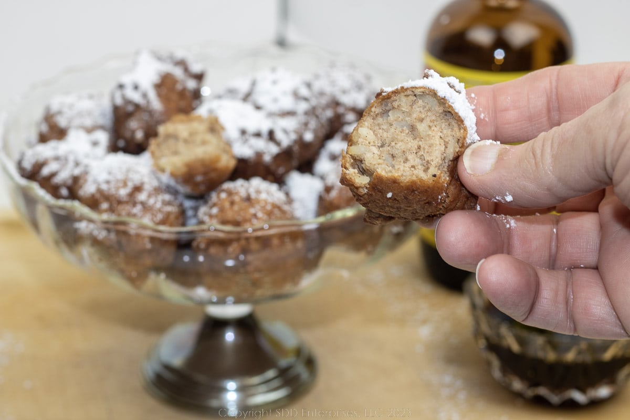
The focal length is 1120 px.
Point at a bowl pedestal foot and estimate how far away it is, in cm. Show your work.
Position in the image: (229, 363)
Endpoints: (144, 365), (314, 362)
Size in the image = √((314 − 144)² + (365 − 362)²) = 170 px
Physical size ≈ 9.3 cm
Distance = focal length × physical size / size in the image = 1120 × 9.3 / 170 = 61.3 cm
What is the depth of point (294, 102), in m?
0.597
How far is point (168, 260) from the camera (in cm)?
54.3
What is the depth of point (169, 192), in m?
0.571
